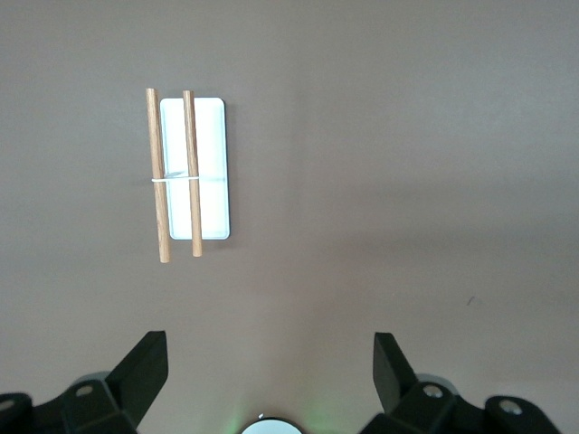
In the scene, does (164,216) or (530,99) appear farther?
(530,99)

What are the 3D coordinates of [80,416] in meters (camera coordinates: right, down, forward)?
(-0.056, 0.052, 0.092)

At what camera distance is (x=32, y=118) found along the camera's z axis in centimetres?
59.4

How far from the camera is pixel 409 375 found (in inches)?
4.57

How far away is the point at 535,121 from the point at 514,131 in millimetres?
37

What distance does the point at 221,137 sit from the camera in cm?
59.0

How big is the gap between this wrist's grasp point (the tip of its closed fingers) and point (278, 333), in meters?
0.529

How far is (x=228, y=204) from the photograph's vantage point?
2.030ft

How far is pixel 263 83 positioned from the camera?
0.580 metres

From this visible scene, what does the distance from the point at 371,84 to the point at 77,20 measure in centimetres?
48.9

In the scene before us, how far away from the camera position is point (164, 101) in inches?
22.84

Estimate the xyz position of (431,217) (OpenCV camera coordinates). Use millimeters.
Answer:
(247, -6, 623)

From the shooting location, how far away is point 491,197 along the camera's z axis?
615 mm

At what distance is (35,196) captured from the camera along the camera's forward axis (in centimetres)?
62.1

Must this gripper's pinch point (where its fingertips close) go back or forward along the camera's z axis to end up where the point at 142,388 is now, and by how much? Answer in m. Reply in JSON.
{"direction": "back", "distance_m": 0.037}

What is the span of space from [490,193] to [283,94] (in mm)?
400

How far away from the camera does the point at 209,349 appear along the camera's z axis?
2.226 ft

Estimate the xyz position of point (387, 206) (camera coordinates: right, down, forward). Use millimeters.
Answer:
(168, -25, 620)

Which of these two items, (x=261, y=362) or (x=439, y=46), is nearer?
(x=439, y=46)

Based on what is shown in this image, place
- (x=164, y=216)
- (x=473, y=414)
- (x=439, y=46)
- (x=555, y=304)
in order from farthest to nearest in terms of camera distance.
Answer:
(x=555, y=304) > (x=439, y=46) > (x=164, y=216) > (x=473, y=414)

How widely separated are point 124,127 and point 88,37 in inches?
5.88

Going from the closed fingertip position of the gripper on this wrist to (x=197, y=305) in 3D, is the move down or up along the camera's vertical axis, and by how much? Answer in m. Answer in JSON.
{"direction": "down", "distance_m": 0.097}

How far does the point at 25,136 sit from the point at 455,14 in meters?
0.746

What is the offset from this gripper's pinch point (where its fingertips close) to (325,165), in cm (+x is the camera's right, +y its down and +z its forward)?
(6.7, -15.7, 44.2)

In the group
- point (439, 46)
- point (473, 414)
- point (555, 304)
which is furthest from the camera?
point (555, 304)

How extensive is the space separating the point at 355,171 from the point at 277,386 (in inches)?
17.57

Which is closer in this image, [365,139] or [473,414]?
[473,414]
